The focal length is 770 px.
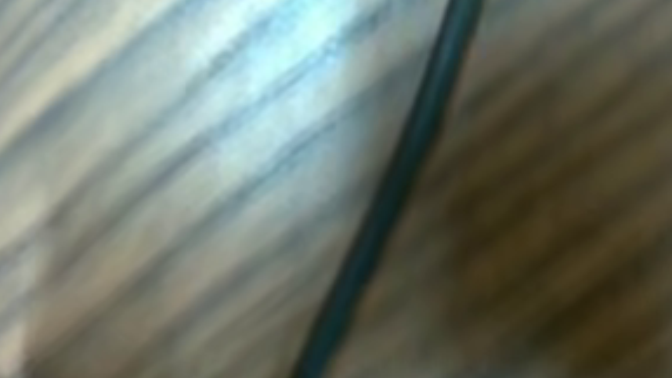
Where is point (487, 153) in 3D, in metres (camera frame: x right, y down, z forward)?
(0.021, -0.005, 0.107)

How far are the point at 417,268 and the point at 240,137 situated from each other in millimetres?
32

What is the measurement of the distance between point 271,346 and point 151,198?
0.029 m

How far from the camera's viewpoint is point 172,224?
11.5cm

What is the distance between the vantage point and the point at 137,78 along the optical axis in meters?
0.112

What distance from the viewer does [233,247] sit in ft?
0.375

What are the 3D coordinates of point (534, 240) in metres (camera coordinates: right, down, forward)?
(0.028, 0.007, 0.108)

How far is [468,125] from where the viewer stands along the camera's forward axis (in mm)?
107

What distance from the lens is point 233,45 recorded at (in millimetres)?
110

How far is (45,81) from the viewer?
0.375ft

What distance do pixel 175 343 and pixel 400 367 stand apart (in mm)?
35

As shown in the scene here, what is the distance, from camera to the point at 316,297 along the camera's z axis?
11.4 centimetres

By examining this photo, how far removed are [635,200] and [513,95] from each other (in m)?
0.022

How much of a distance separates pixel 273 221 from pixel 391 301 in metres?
0.021

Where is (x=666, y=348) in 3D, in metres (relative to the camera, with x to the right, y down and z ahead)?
(0.047, 0.023, 0.108)

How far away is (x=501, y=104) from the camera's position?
0.106m

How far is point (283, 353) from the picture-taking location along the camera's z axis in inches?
4.55
